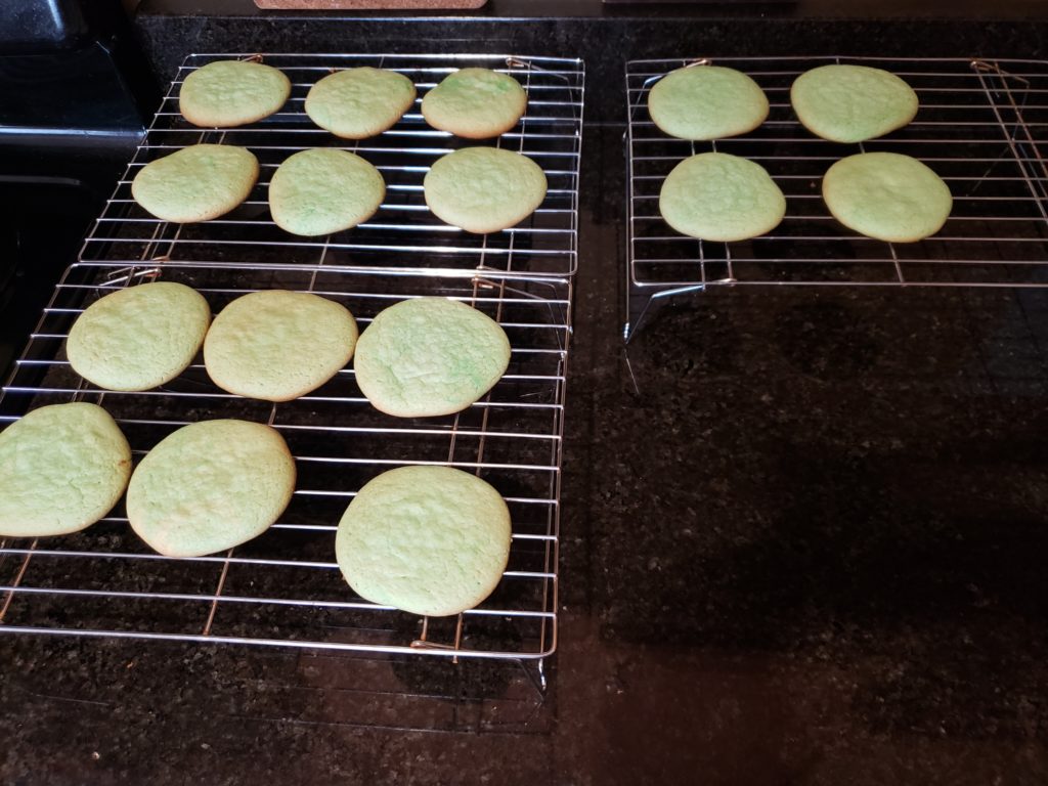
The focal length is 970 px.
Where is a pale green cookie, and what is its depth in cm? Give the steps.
Position in the image: (425, 539)
Opposite edges: (335, 547), (511, 535)
Apparent span = sqrt((511 - 335)^2 + (547 - 535)^2) = 176 px
Actual span ≈ 9.7 cm
Distance from the camera = focal length * actual span / apparent span = 970 * 9.7 / 176 = 53.5 cm
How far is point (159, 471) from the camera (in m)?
0.563
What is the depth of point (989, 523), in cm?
58.1
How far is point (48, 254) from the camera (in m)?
0.699
